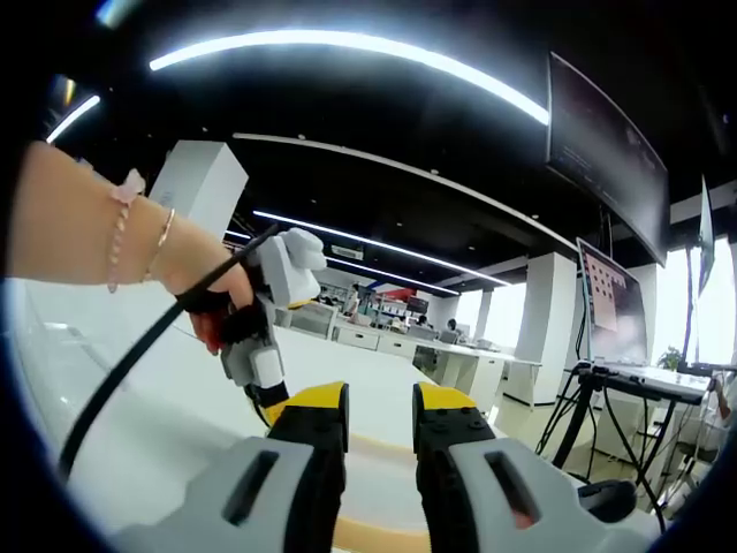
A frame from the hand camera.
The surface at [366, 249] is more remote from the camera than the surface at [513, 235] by 137 cm.
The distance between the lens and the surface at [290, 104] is 188 cm.
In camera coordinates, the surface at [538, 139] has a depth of 161 cm.
